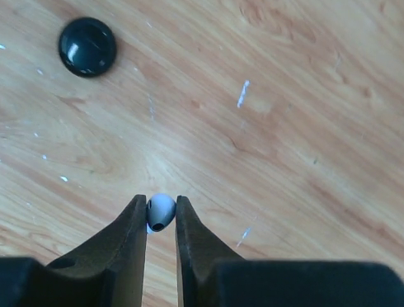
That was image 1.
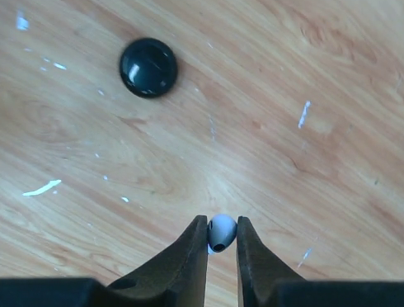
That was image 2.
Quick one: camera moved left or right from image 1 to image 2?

left

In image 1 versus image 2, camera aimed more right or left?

right

